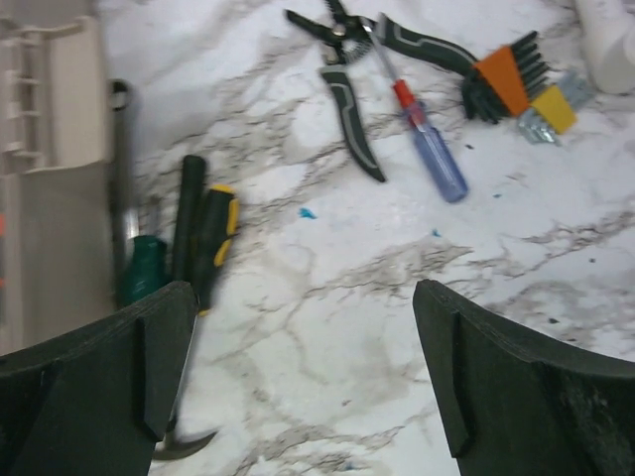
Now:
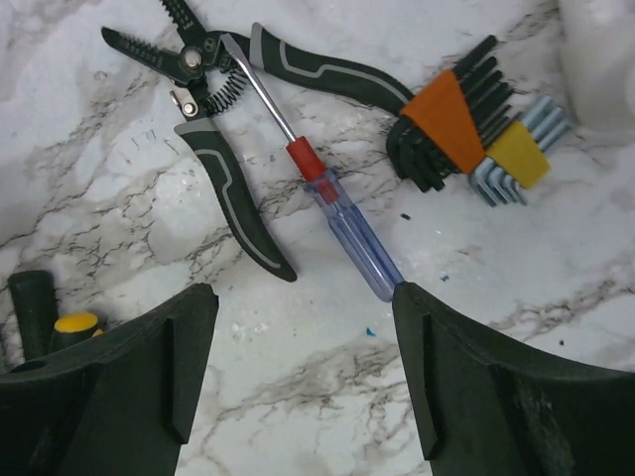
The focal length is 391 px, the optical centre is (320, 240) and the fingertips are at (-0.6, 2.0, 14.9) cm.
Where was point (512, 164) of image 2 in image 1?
[549, 112]
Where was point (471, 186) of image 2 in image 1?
[518, 129]
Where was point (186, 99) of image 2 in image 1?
[330, 52]
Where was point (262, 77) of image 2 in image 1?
[380, 45]
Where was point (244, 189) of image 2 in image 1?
[357, 115]
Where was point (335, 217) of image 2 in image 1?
[420, 133]
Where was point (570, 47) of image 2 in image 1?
[587, 38]
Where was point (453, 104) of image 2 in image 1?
[508, 66]
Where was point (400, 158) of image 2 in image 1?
[470, 96]
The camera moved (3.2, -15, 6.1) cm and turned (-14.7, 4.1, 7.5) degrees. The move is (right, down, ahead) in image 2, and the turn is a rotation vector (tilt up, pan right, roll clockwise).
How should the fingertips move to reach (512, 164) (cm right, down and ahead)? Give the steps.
In image 1: (549, 112)
Lens distortion: small
Without the rotation = (549, 112) rotated by (14.7, -4.1, -7.5) degrees = (514, -36)
Disparity in y = -36 - 164 = -200 px
Pixels from centre = -36 - 240 = -276 px
Depth = (focal length × move down - pixels from centre × move ahead) / disparity = (391 × (-15) - (-276) × 6.1) / (-200) = (-5865 - (-1683.6)) / (-200) = -4181.4 / (-200) = 20.9 cm
Right of the camera = (x - centre x) × depth / focal length = (512 - 320) × 20.9 / 391 = 10.3 cm
Down from the camera = (y - centre y) × depth / focal length = (164 - 240) × 20.9 / 391 = -4.1 cm
From the fingertips = (right, down, depth) - fingertips = (10.3, -4.1, 20.9) - (-0.6, 2.0, 14.9) = (10.9, -6.1, 6.0) cm
Between the fingers? no
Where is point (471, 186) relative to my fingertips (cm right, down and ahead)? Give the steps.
In image 1: (518, 129)
Lens distortion: small
Without the rotation = (518, 129) rotated by (14.7, -4.1, -7.5) degrees = (482, -11)
Disparity in y = -11 - 186 = -197 px
Pixels from centre = -11 - 240 = -251 px
Depth = (focal length × move down - pixels from centre × move ahead) / disparity = (391 × (-15) - (-251) × 6.1) / (-197) = (-5865 - (-1531.1)) / (-197) = -4333.9 / (-197) = 22.0 cm
Right of the camera = (x - centre x) × depth / focal length = (471 - 320) × 22.0 / 391 = 8.5 cm
Down from the camera = (y - centre y) × depth / focal length = (186 - 240) × 22.0 / 391 = -3.0 cm
From the fingertips = (right, down, depth) - fingertips = (8.5, -3.0, 22.0) - (-0.6, 2.0, 14.9) = (9.1, -5.0, 7.1) cm
Between the fingers? no
